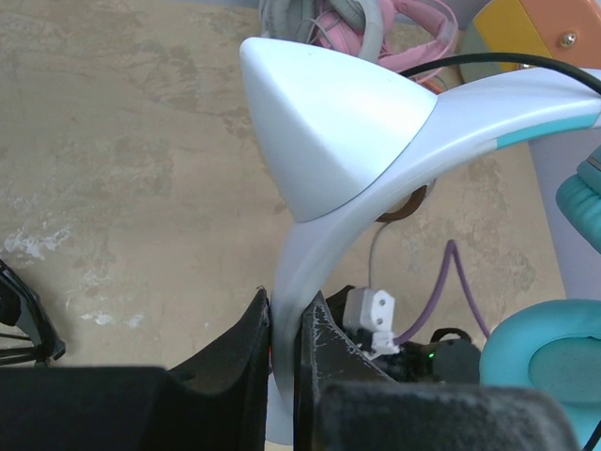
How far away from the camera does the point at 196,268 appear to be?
548mm

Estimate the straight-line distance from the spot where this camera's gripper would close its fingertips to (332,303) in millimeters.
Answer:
333

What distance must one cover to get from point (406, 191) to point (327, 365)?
0.144ft

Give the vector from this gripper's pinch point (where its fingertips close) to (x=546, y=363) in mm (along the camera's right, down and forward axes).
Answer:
(109, 34, 22)

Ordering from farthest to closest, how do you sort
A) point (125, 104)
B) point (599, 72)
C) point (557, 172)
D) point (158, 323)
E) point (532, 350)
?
point (557, 172), point (125, 104), point (158, 323), point (532, 350), point (599, 72)

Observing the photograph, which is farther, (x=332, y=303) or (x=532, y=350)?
(x=332, y=303)

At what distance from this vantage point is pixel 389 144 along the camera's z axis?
0.094m

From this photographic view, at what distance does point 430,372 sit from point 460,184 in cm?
45.0

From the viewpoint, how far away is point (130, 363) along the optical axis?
0.498 metres

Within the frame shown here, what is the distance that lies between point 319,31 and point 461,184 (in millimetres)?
371

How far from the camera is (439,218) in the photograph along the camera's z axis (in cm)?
70.6

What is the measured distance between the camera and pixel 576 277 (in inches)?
30.92

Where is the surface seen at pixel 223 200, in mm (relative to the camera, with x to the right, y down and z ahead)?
(-108, -35, 578)

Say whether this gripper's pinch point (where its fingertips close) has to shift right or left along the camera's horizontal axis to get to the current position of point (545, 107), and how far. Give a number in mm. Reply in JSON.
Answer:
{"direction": "right", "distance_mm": 56}

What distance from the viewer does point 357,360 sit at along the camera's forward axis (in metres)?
0.083

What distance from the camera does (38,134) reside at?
0.511 meters

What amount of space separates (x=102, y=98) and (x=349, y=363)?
22.59 inches

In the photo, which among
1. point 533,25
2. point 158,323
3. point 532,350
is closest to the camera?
point 532,350

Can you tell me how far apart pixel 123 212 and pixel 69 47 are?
233 mm

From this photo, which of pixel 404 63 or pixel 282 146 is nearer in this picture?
pixel 282 146

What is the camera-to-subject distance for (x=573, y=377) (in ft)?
0.529

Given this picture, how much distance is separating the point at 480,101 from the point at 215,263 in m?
0.497

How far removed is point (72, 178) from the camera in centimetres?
51.5

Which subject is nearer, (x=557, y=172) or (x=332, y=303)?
(x=332, y=303)

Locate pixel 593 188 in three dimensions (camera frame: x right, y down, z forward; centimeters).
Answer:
(8.7, -1.1, 11.6)

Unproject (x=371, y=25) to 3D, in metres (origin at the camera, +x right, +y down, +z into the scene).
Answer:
(0.093, -0.262, 0.526)

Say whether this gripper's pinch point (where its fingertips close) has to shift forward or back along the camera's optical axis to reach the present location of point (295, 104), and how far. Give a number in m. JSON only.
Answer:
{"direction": "back", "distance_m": 0.053}
